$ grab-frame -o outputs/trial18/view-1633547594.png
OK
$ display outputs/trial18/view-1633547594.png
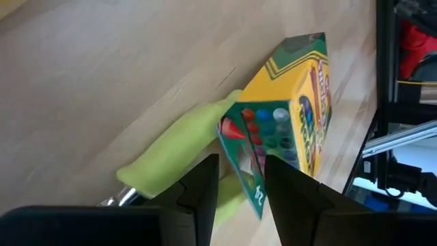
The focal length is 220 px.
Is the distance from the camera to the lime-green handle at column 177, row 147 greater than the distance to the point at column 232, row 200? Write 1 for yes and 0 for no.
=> 0
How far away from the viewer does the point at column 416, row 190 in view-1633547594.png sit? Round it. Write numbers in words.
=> twenty-two inches
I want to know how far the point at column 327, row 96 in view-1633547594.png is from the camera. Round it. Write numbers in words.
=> six inches
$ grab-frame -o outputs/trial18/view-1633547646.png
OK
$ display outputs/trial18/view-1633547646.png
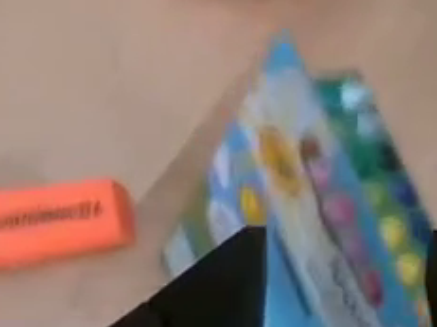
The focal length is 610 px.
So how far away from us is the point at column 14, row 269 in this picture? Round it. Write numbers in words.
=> eight inches
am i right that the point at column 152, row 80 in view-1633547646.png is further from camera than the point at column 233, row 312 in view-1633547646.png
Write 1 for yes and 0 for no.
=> 1
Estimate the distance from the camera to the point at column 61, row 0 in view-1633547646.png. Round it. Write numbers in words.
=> ten inches
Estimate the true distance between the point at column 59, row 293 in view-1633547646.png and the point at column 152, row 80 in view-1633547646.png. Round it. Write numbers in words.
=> four inches
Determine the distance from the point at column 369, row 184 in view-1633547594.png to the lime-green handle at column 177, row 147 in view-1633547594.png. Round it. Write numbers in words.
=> twenty-seven inches
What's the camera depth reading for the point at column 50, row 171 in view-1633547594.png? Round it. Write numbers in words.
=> three inches
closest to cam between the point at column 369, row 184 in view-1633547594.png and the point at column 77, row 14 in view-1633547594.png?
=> the point at column 77, row 14 in view-1633547594.png
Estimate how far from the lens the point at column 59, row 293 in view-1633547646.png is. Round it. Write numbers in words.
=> eight inches
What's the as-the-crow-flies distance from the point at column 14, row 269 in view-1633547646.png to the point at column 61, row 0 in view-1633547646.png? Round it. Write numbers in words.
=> four inches
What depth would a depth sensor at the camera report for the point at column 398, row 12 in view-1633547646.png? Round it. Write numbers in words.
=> twelve inches
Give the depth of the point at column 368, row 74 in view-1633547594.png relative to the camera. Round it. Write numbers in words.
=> fifteen inches
